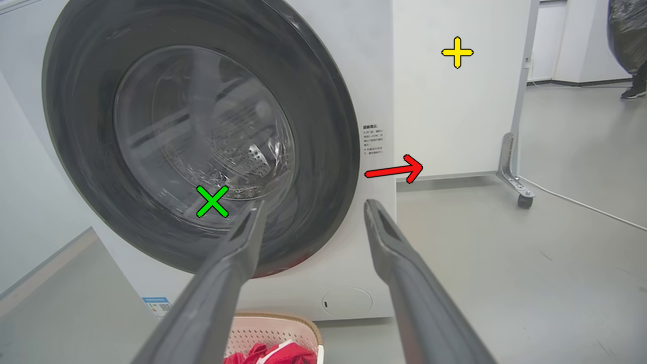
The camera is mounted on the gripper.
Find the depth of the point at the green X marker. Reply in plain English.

Roughly 482 millimetres.

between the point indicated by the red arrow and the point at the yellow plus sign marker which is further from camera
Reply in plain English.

It's the point indicated by the red arrow.

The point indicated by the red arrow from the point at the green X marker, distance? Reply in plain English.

Estimated: 884 millimetres.

